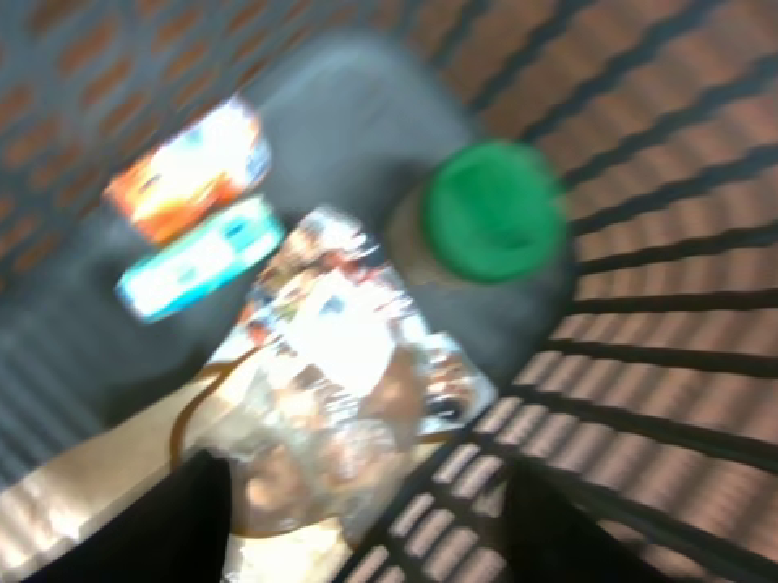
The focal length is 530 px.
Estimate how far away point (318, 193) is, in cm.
31.4
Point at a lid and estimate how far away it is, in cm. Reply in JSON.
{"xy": [493, 217], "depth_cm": 24.5}
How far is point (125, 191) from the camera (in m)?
0.242
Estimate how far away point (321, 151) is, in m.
0.317
